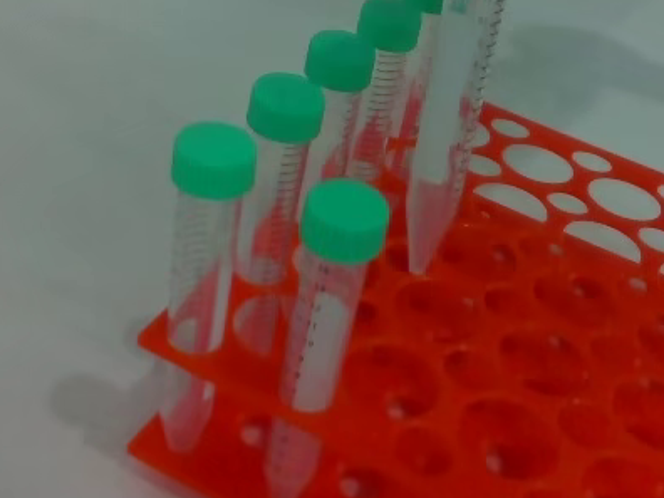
Comparing how far the spot at pixel 404,191 and the test tube at 455,74 are from the camera, the farther is the spot at pixel 404,191.
Weighing the spot at pixel 46,181 against the spot at pixel 497,354 for camera distance, the nearer is the spot at pixel 497,354.
The z-distance from the camera to the spot at pixel 205,197 is 25 cm.
The scene depth at the spot at pixel 295,166 is 29 cm.
The depth of the spot at pixel 17,339 is 35 cm.
A straight line from the test tube at 455,74 to the spot at pixel 404,191 would be 8 cm long.
